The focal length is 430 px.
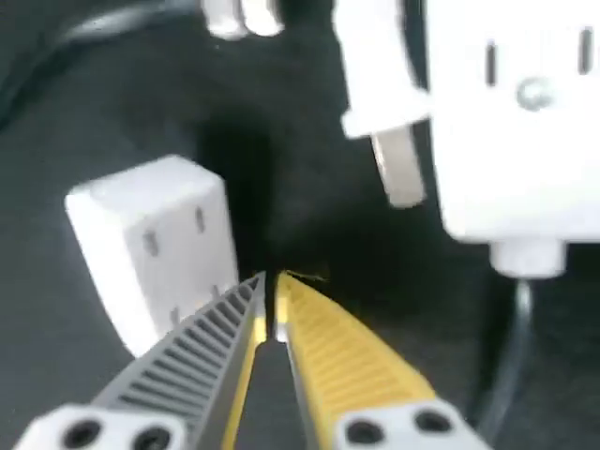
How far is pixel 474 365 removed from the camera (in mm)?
103

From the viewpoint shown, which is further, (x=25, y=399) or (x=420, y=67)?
(x=25, y=399)

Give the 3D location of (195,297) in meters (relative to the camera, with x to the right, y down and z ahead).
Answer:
(-0.024, 0.020, 0.110)

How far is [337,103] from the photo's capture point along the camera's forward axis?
0.309ft

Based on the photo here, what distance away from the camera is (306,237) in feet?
0.357

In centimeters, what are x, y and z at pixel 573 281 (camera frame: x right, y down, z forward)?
(5.8, 1.3, 8.8)

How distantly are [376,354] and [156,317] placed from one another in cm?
5.2

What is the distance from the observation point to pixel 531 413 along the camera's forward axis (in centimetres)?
10.0

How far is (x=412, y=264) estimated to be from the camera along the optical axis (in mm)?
101

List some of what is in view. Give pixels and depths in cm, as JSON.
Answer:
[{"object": "corded outlet", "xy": [516, 112], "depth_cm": 6.5}]

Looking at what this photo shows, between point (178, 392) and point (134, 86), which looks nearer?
point (178, 392)

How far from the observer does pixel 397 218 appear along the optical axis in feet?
0.322

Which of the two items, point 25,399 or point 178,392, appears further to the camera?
point 25,399

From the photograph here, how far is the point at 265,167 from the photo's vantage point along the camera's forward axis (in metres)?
0.106

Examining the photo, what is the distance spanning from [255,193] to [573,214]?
0.225 feet

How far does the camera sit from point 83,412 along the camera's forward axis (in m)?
0.072

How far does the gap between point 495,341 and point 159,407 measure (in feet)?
0.244

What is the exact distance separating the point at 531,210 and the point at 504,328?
3.9 centimetres
